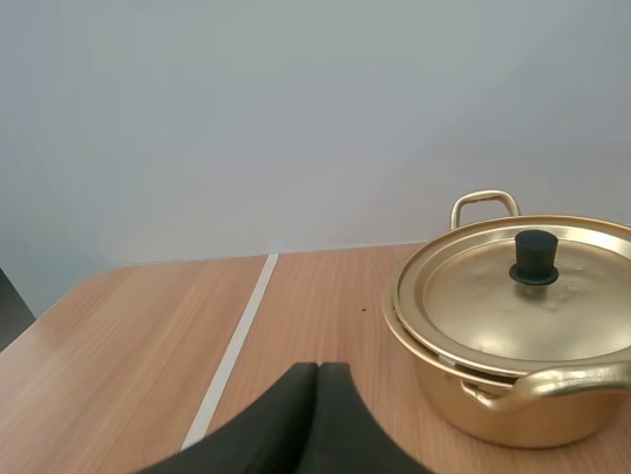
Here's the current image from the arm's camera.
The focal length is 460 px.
Please tell me how long the black knob at column 534, row 255 is. Give it in cm. 3.3 cm
gripper aperture needed for the black knob at column 534, row 255, in cm? 2.1 cm
What's the camera's distance to the pot at column 537, row 340, in cm? 22.5 cm
